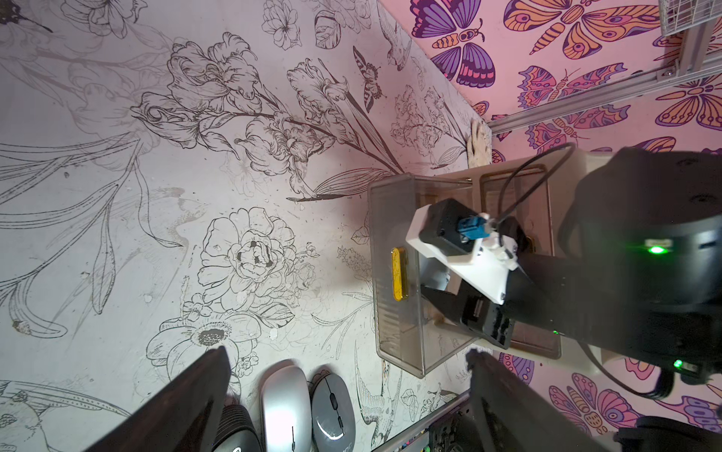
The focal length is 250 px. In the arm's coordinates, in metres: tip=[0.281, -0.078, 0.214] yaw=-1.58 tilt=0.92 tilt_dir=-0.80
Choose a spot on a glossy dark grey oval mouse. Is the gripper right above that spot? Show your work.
Glossy dark grey oval mouse: pixel (332, 408)
Where the gripper would land: (203, 298)
Gap right in the image ≈ 0.143 m
Gap up in the image ≈ -0.137 m
Image right, in the arm's axes = (cos(yaw), sin(yaw)) = (cos(-1.58), sin(-1.58)) = (-0.009, -1.000)
Image up, in the arm's axes = (-sin(yaw), cos(yaw)) = (1.000, -0.009)
Move = gap right * image right + gap up * image up = 0.143 * (-0.009, -1.000) + (-0.137) * (1.000, -0.009) = (-0.138, -0.142) m
New position = tip + move = (0.281, -0.078) + (-0.138, -0.142) = (0.143, -0.220) m
Length of the move = sqrt((-0.138)^2 + (-0.142)^2) = 0.198 m
Lined up (within 0.02 m)? 0.198 >= 0.02, so no
